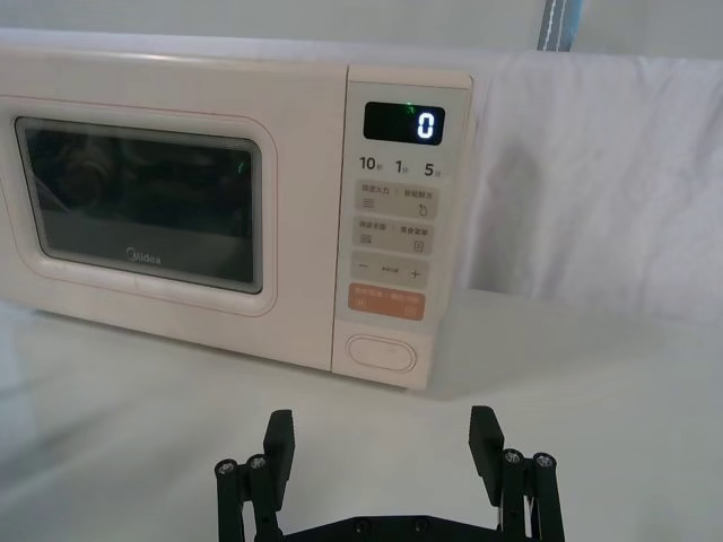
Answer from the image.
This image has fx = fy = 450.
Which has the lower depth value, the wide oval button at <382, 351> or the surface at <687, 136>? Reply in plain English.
Comparing the wide oval button at <382, 351> with the surface at <687, 136>, the nearer to the camera is the wide oval button at <382, 351>.
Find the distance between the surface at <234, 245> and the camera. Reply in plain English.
From where the picture was taken, the surface at <234, 245> is about 0.364 m away.
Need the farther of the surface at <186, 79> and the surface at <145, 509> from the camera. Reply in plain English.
Given the surface at <186, 79> and the surface at <145, 509>, the farther one from the lens is the surface at <186, 79>.
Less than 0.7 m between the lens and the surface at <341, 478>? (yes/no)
Yes
